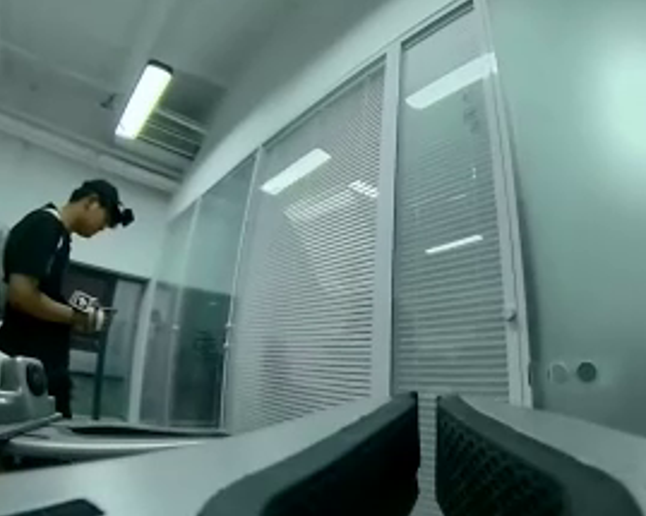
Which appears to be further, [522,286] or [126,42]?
[126,42]

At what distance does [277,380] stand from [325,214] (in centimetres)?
72.8

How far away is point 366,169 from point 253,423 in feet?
4.127

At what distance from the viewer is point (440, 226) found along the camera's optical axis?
98.1 centimetres

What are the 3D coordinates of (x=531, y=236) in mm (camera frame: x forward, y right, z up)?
(745, 480, 42)

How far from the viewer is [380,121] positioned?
1.349 m

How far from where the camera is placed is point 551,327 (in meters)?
0.672

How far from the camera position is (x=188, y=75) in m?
3.681

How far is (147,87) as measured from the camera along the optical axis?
2611 millimetres

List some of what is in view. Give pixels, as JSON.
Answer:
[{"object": "person", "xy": [46, 279]}]

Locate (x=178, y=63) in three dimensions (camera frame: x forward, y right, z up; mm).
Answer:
(3518, -1592, 1959)

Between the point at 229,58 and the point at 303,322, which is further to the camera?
the point at 229,58

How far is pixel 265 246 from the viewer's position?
1.927 metres

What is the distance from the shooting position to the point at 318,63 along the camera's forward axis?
77.65 inches

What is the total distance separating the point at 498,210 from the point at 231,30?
10.555 feet

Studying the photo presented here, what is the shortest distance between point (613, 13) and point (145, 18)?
11.695 ft

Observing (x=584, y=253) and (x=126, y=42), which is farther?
(x=126, y=42)

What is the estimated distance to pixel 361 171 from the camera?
4.491ft
